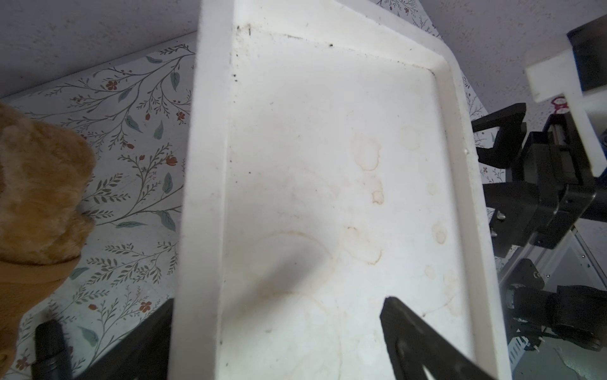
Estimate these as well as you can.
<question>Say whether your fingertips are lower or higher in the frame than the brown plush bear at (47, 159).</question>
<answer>The fingertips are lower in the frame.</answer>
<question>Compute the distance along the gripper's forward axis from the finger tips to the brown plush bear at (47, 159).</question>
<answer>Approximately 12.7 cm.</answer>
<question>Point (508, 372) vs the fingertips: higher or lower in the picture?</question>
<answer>Point (508, 372) is lower in the picture.</answer>
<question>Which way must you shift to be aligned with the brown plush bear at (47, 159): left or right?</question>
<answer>Hmm, left.</answer>
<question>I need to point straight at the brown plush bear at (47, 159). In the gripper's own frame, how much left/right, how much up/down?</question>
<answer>It's 22.8 cm left and 2.1 cm up.</answer>
